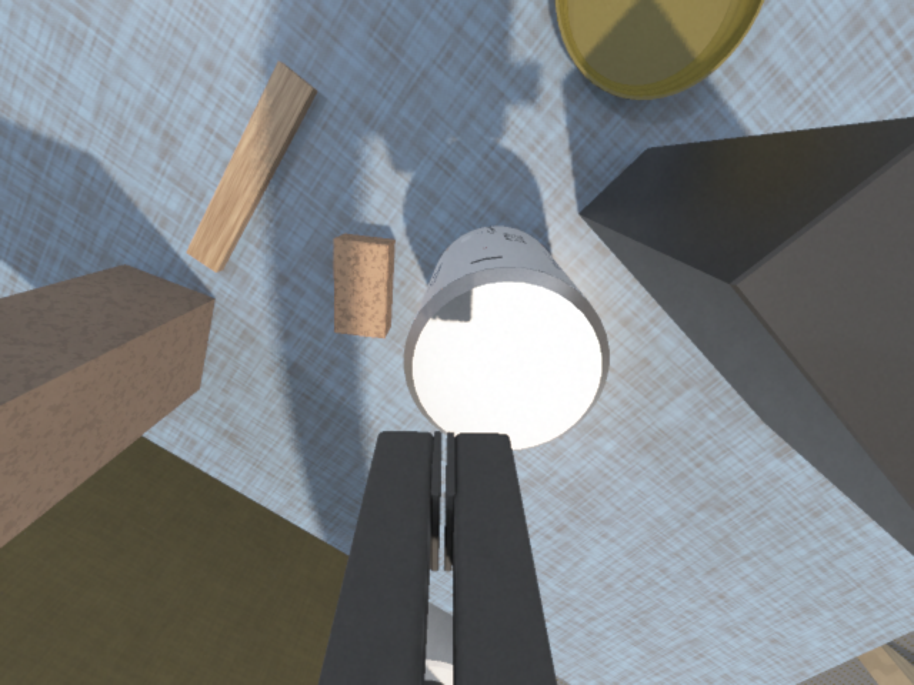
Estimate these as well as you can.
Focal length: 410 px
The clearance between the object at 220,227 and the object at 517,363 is 10 cm.
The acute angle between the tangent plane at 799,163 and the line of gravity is 0 deg.
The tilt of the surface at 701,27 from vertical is 90 deg.
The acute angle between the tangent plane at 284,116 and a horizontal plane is 0 deg.
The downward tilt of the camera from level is 67 deg.
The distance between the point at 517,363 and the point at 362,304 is 12 cm.
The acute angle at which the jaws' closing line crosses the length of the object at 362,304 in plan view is 86 deg.
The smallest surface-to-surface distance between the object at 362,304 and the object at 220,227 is 5 cm.
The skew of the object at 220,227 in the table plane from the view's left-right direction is 52 deg.
